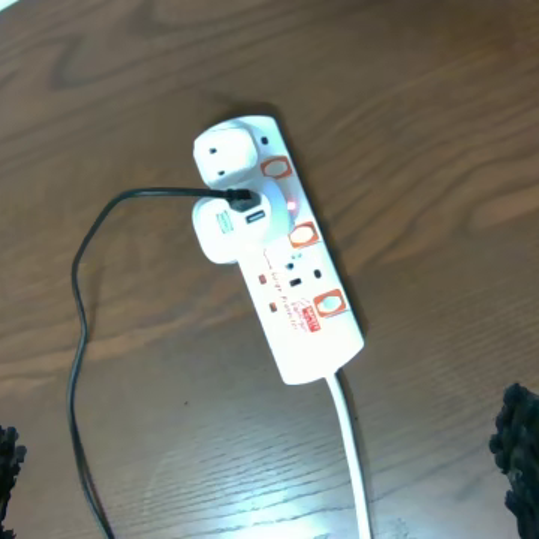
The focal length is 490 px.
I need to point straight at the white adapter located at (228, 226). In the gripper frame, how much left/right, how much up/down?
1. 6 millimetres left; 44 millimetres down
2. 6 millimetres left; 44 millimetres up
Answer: 1
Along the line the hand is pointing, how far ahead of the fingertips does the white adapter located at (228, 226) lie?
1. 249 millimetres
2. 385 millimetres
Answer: 1
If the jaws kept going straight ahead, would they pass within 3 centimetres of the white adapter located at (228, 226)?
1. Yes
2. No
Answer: 2
